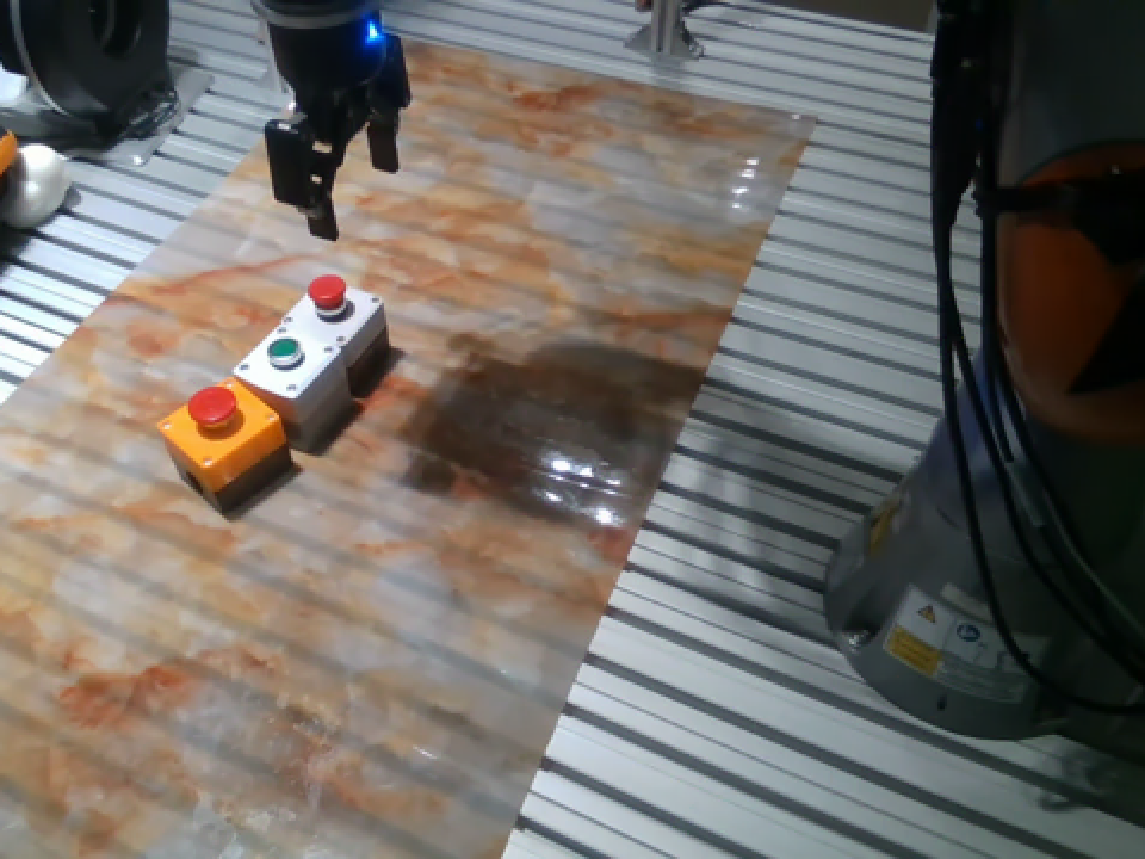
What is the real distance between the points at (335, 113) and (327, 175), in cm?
4.2
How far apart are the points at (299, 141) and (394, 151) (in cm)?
13.4
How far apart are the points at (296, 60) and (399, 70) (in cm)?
11.4
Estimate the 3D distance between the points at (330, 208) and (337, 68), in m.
0.105
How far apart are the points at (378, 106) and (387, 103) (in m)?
0.013
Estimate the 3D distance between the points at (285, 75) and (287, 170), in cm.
6.2
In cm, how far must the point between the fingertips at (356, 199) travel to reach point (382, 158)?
4.3
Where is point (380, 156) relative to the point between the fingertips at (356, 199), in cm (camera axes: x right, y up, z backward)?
1.6, 3.7, -1.7
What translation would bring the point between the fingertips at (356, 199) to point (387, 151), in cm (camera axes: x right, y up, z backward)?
2.2, 3.9, -1.0
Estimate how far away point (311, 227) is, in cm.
79.2
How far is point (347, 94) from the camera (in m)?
0.755
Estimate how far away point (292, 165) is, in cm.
73.1
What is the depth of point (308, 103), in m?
0.731
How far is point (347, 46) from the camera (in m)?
0.702
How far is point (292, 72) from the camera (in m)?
0.720
